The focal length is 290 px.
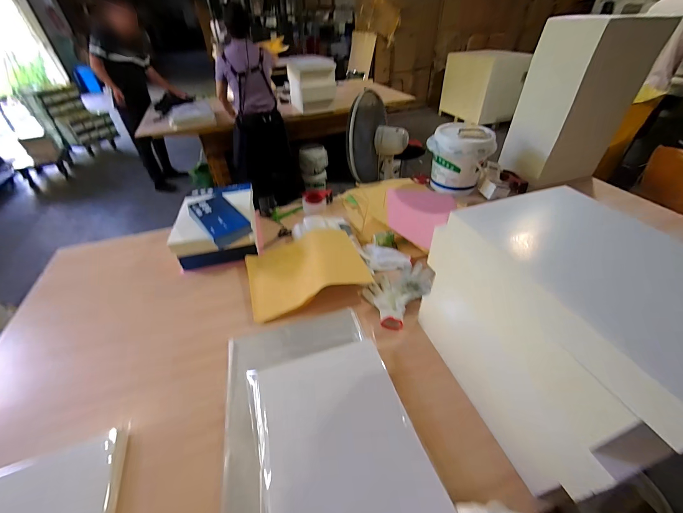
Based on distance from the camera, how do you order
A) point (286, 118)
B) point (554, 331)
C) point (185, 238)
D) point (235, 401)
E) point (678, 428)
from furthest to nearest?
point (286, 118) > point (185, 238) > point (235, 401) > point (554, 331) > point (678, 428)

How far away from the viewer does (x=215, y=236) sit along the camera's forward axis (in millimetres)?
890

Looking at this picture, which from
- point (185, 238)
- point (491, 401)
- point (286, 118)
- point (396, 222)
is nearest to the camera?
point (491, 401)

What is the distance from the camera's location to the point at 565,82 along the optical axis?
1178 millimetres

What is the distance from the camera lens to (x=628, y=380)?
1.086 ft

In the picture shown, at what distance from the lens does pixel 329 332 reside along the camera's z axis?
80.4 centimetres

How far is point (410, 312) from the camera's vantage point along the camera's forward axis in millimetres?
824

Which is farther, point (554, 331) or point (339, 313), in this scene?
point (339, 313)

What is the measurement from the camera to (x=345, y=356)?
0.692 meters

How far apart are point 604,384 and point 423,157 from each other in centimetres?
236.0

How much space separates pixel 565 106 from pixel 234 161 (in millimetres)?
2044

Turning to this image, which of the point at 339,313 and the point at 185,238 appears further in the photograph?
the point at 185,238

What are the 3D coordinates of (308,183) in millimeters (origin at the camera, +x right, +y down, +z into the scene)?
(-305, -673, 2679)

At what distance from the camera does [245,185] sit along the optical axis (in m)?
1.219

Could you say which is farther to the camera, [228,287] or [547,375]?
[228,287]

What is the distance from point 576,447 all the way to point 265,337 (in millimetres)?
652

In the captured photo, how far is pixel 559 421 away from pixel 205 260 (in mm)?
1013

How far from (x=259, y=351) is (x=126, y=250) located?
0.695 m

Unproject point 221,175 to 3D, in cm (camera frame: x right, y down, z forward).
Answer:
(-98.6, -66.6, 237.2)

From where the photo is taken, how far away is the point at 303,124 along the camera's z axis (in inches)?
94.06

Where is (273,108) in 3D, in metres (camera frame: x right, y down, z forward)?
(-0.487, -1.059, 2.068)

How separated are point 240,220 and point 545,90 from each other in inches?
55.08

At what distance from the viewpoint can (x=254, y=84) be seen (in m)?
1.987
